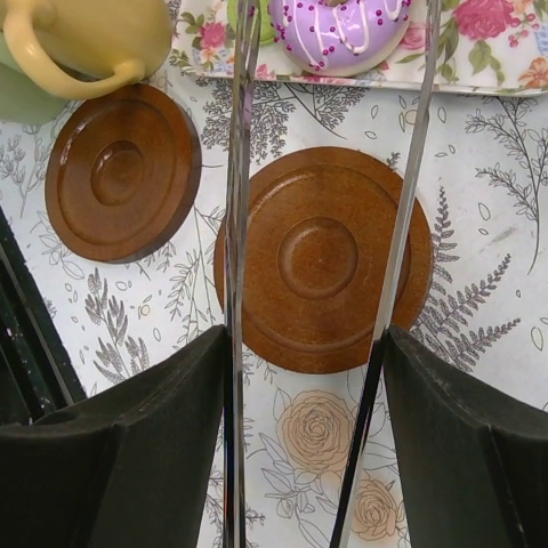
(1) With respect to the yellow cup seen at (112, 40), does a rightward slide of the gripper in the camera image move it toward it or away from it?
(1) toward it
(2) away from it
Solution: 2
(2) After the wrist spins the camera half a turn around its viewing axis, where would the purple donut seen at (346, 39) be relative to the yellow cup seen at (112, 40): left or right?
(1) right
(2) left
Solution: 2
